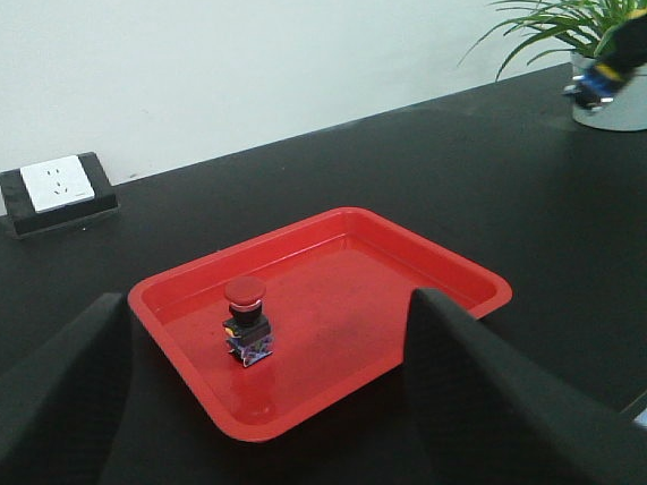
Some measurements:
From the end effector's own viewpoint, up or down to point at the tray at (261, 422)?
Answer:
down
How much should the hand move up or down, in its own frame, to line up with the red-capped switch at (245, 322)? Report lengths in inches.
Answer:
down by 9.0in
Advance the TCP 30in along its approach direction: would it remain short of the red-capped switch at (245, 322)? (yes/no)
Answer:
no
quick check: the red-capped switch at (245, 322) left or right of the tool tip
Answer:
left
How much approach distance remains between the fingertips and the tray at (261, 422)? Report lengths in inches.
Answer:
10.1in
